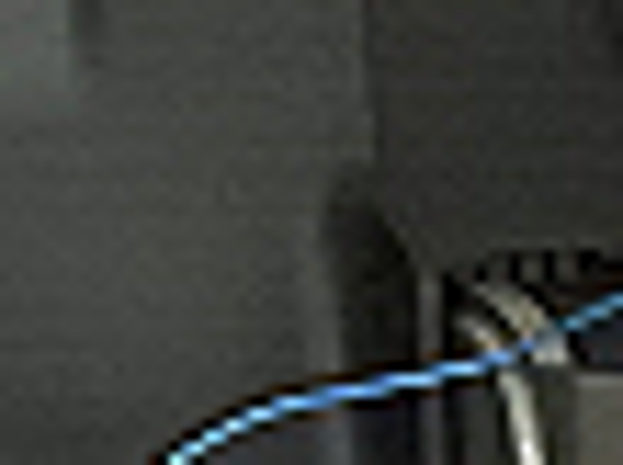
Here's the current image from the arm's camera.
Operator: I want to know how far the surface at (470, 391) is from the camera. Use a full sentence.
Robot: The range from the camera to the surface at (470, 391) is 0.410 metres.
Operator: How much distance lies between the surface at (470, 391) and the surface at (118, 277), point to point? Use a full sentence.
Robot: The Euclidean distance from the surface at (470, 391) to the surface at (118, 277) measures 0.150 metres.
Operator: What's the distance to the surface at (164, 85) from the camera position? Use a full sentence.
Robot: The camera sees the surface at (164, 85) at a depth of 0.447 metres.
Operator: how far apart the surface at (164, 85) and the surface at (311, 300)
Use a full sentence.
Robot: The direct distance between the surface at (164, 85) and the surface at (311, 300) works out to 0.114 metres.
